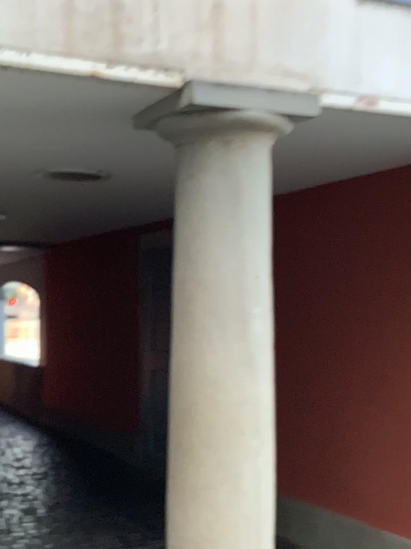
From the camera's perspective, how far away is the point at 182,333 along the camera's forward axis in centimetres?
301

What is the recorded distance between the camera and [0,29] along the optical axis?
2605mm

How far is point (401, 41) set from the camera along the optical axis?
3.28m

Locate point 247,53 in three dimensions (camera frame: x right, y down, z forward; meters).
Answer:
(0.14, -0.74, 2.98)

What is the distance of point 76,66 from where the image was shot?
2.72 metres

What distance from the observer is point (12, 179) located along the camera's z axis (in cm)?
468

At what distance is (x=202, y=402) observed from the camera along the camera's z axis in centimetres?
297

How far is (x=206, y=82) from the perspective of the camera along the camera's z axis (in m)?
2.87

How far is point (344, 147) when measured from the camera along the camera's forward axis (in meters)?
4.00

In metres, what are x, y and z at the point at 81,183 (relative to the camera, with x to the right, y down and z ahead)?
(-0.69, -0.50, 4.83)

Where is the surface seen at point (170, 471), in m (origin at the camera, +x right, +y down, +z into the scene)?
(-0.12, 0.69, 3.01)

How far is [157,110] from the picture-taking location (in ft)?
9.81
